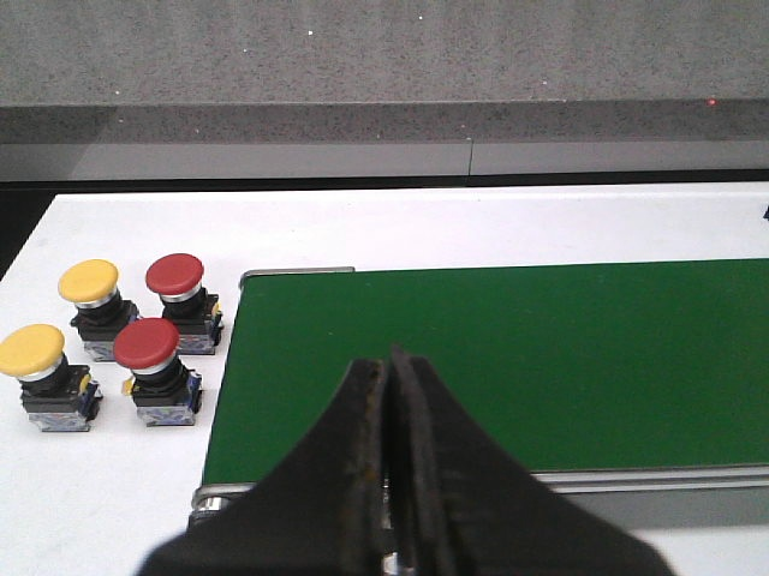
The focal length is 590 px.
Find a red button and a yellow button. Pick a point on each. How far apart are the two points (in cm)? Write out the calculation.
Red button: at (148, 341), depth ≈ 35.6 cm
Yellow button: at (33, 348), depth ≈ 35.3 cm
Difference in the image plane ≈ 6.7 cm
Depth difference = 35.6 - 35.3 = 0.3 cm
Distance = √(difference in the image plane² + depth difference²) = √(6.7² + 0.3²) = 6.7 cm
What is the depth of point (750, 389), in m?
0.328
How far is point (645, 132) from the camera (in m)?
0.543
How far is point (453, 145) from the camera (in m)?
0.556
